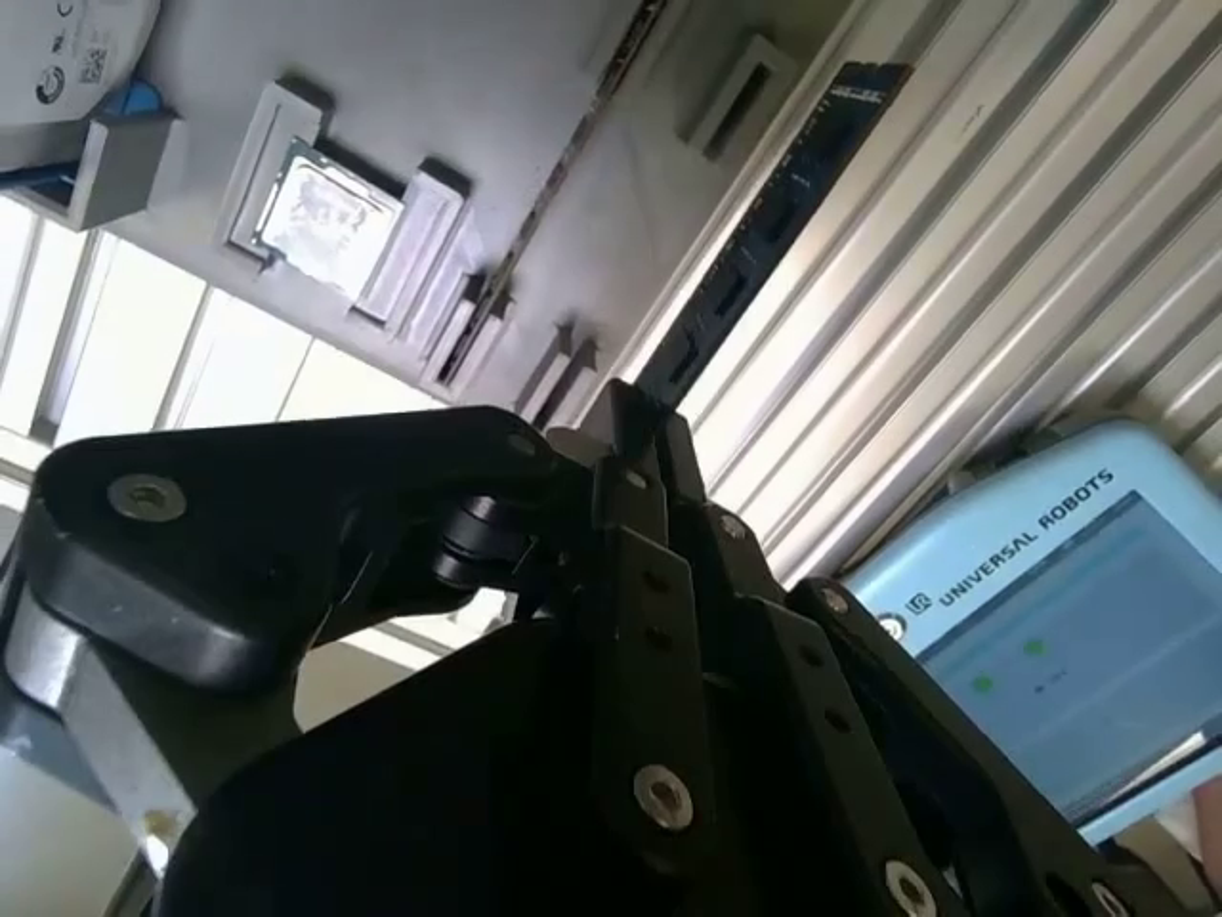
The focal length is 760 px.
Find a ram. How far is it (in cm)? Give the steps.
Pixel: (764, 230)
Endpoints: (652, 393), (880, 63)
Size in pixels = √((880 - 652)² + (393 - 63)²) = 401 px
Actual size ≈ 7.1 cm
Distance = focal length × actual size / size in pixels = 760 × 7.1 / 401 = 13.5 cm
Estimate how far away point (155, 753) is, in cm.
6.1
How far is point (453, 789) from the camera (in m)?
0.064
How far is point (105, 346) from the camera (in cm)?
27.4
